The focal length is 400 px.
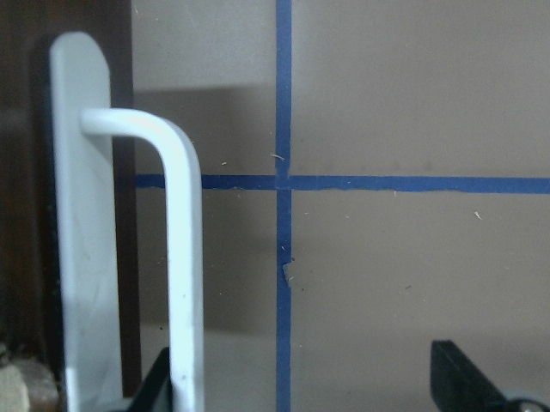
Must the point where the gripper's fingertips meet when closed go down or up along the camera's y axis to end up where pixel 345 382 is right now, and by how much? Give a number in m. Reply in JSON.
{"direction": "down", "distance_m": 0.062}

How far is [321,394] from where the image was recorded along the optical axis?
0.28 meters

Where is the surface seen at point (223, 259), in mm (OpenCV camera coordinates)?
(-36, 36, 274)

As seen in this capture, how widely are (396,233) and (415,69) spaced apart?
4.11 inches

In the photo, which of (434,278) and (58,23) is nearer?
(58,23)

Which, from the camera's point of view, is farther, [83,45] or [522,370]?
[522,370]

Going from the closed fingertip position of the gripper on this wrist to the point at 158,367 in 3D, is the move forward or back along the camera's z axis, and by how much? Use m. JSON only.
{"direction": "back", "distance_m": 0.033}

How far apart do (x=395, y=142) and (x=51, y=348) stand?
0.21 metres

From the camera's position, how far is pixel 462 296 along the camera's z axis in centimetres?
25.9

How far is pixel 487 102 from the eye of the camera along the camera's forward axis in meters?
0.24

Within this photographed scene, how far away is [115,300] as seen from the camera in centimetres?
14.3

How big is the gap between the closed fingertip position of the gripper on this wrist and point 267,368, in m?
0.13

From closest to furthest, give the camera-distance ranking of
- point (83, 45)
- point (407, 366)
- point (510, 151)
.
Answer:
point (83, 45) < point (510, 151) < point (407, 366)

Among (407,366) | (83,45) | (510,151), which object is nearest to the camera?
(83,45)

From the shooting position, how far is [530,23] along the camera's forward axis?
23.8 cm

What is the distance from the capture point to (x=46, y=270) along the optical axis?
126 millimetres

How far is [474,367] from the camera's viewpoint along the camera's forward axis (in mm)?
123

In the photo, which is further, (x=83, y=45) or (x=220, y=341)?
(x=220, y=341)

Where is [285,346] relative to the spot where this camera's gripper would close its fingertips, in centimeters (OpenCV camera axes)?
(-0.6, 3.8, 11.5)

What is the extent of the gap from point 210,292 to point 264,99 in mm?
136

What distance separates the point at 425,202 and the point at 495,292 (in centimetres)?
7.3

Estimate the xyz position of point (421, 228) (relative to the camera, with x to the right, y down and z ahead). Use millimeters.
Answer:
(94, 14, 257)

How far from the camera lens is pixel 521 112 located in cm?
24.3

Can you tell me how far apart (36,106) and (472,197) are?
0.24 meters

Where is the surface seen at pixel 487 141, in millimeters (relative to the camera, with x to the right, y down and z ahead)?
(131, -41, 247)

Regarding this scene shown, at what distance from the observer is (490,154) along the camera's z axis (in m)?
0.25

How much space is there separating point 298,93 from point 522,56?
0.448 ft
